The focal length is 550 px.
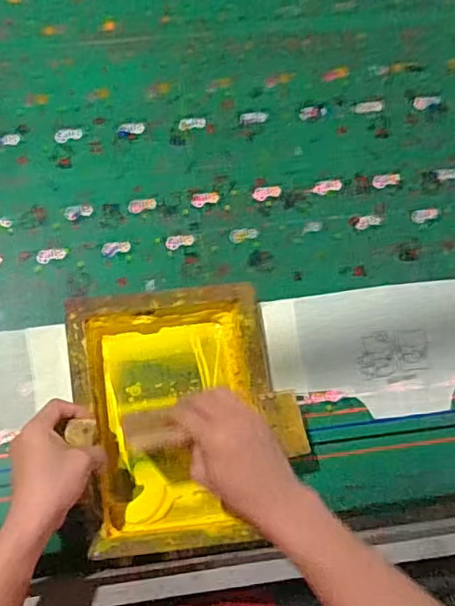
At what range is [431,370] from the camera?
0.677 metres

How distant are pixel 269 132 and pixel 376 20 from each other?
0.731ft

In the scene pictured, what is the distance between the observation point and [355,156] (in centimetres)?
75.6

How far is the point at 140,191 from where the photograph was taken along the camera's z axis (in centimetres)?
67.2

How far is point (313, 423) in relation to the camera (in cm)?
62.6

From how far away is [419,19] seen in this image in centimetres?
83.4

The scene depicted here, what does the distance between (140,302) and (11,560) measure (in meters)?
0.295

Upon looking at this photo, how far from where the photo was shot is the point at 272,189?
707mm

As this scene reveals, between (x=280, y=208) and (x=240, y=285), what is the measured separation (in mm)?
130

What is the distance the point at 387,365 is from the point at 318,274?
0.131 m

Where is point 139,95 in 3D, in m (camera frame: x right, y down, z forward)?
(-0.118, -0.251, 0.717)

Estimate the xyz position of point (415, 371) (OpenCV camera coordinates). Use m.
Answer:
(0.206, 0.087, 0.672)

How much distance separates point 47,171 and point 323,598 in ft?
1.774

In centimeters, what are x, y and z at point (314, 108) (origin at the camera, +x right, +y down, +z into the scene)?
(9.6, -23.3, 76.2)

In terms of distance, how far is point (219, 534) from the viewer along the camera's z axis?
0.522 meters

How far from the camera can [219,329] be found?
2.073 ft

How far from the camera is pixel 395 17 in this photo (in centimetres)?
83.2
